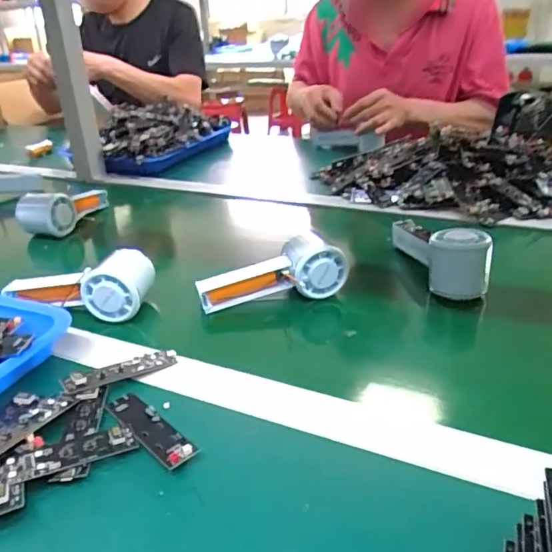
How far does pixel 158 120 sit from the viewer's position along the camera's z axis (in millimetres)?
1048

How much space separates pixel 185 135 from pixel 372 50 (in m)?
0.450

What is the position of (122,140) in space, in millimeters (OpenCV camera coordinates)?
(-304, -268, 1021)

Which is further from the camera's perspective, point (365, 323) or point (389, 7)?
point (389, 7)

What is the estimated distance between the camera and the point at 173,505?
312mm

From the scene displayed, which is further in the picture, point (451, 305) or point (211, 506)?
point (451, 305)

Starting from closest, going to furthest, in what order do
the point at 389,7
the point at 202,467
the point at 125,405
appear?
1. the point at 202,467
2. the point at 125,405
3. the point at 389,7

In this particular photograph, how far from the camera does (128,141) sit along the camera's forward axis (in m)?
1.010

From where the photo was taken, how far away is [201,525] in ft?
0.988

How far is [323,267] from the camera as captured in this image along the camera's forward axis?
1.686 feet

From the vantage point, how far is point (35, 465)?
0.324 m

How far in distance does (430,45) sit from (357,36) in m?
0.159

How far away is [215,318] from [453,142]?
49.1cm

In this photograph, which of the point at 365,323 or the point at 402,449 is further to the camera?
the point at 365,323

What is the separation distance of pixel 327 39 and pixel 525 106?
475 mm

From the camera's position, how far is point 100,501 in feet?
1.039

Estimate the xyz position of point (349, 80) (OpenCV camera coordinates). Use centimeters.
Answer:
(16.5, -44.3, 116.9)

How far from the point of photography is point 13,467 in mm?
322

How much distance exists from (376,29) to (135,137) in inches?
21.34

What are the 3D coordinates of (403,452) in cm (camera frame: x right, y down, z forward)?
(8.4, 11.7, 34.2)

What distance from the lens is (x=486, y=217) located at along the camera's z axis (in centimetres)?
69.6

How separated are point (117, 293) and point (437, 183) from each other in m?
0.489

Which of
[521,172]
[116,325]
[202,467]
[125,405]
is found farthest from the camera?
[521,172]
